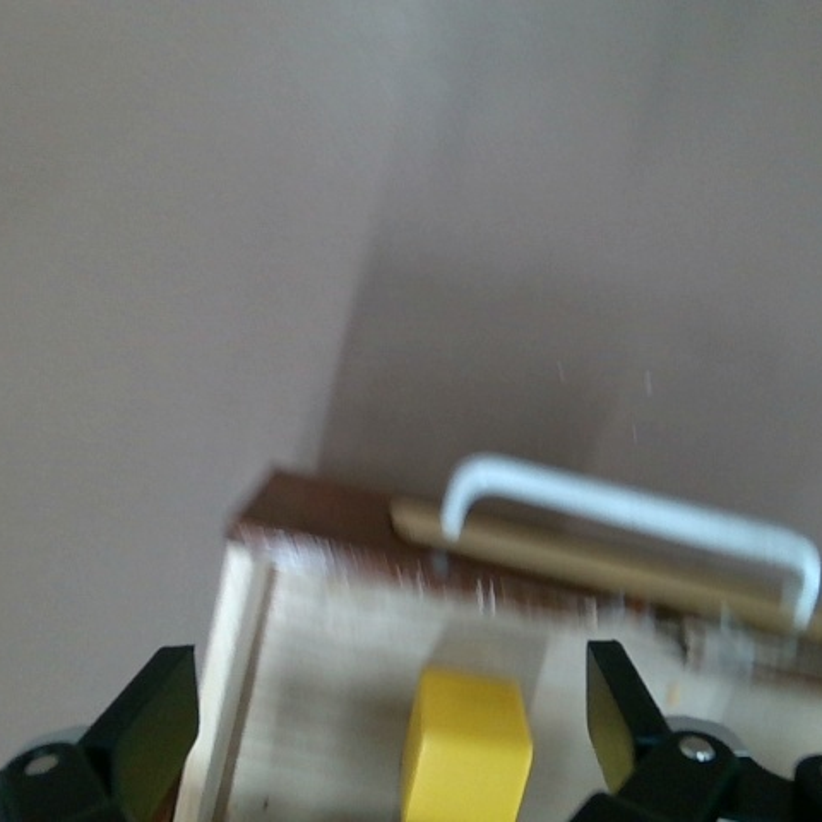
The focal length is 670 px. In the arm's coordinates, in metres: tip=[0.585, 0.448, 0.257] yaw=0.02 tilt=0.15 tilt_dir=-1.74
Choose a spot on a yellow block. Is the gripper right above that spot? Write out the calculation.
Yellow block: at (470, 740)
Where the gripper would land: (427, 400)
Error right in the image ≈ 0.023 m
Error up in the image ≈ -0.112 m
Image right, in the arm's axes = (cos(yaw), sin(yaw)) = (cos(0.02), sin(0.02)) = (1.000, 0.020)
Image up, in the arm's axes = (-sin(yaw), cos(yaw)) = (-0.020, 1.000)
Move = error right × image right + error up × image up = 0.023 × (1.000, 0.020) + (-0.112) × (-0.020, 1.000) = (0.025, -0.112) m
New position = tip + move = (0.585, 0.448) + (0.025, -0.112) = (0.610, 0.336) m
Distance to move = √(0.025² + (-0.112)²) = 0.115 m
Lined up (within 0.02 m)? 0.115 ≥ 0.02, so no
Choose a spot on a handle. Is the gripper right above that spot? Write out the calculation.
Handle: at (485, 475)
Where the gripper would land: (427, 400)
Error right in the image ≈ 0.029 m
Error up in the image ≈ 0.000 m
Image right, in the arm's axes = (cos(yaw), sin(yaw)) = (cos(0.02), sin(0.02)) = (1.000, 0.020)
Image up, in the arm's axes = (-sin(yaw), cos(yaw)) = (-0.020, 1.000)
Move = error right × image right + error up × image up = 0.029 × (1.000, 0.020) + 0.000 × (-0.020, 1.000) = (0.029, 0.001) m
New position = tip + move = (0.585, 0.448) + (0.029, 0.001) = (0.614, 0.449) m
Distance to move = √(0.029² + 0.001²) = 0.029 m
Lined up (within 0.02 m)? 0.029 ≥ 0.02, so no
